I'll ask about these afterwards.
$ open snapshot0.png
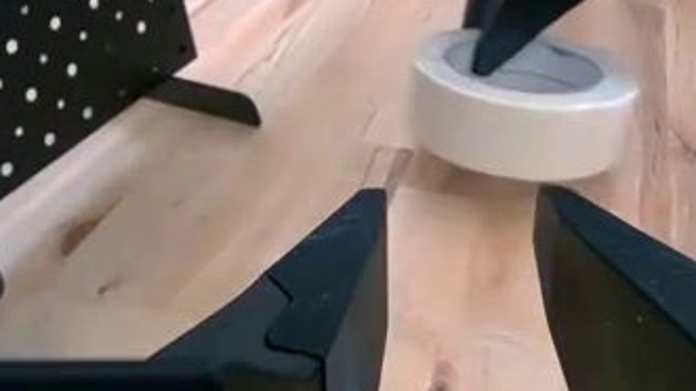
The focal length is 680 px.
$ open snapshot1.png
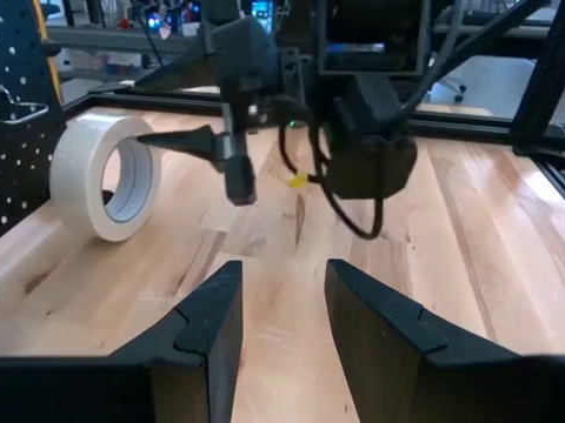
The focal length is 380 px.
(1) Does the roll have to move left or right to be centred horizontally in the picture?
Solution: right
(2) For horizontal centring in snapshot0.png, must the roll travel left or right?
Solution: left
